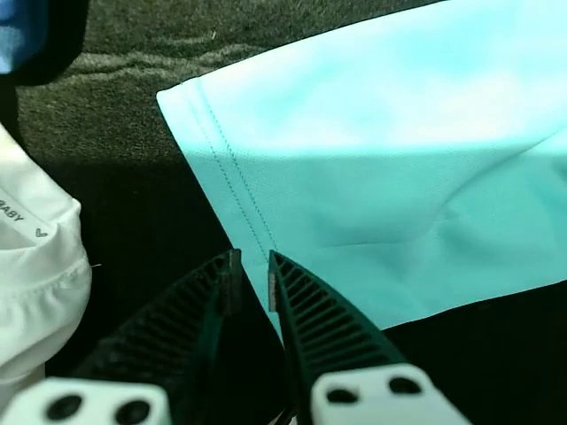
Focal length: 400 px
Between the spot at pixel [334, 330] and the spot at pixel [539, 181], which is nearer the lens? Tell me briefly. Going with the spot at pixel [334, 330].
Work out how far the white shirt at [34, 256] is from the camera's viewpoint. (in m) Tell me briefly. Close to 0.171m.
How far are the spot at pixel [555, 153] and the white shirt at [34, 256] from each other, in m? Tell me briefly. Close to 0.229m.
Could you check which is nearer to the camera, the spot at pixel [555, 153] or the spot at pixel [532, 359]? Tell me briefly. The spot at pixel [555, 153], by the look of it.
